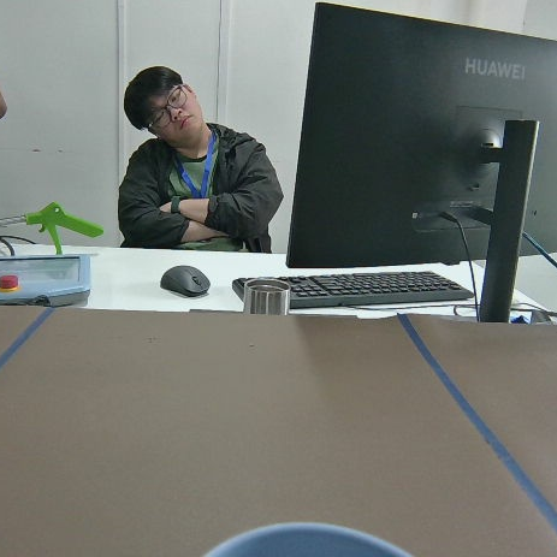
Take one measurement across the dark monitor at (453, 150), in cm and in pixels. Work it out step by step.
Real size ~ 31.2 cm
Edges: (440, 262), (469, 26)
Apparent size = sqrt((469 - 440)**2 + (262 - 26)**2) = 238 px
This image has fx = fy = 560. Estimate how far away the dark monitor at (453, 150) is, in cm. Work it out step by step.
Depth = focal length * real size / apparent size = 560 * 31.2 / 238 = 73.4 cm
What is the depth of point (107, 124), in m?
2.435
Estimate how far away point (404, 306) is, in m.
1.022
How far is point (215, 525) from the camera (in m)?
0.314
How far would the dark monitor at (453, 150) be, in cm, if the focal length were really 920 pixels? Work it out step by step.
Depth = focal length * real size / apparent size = 920 * 31.2 / 238 = 120.6 cm
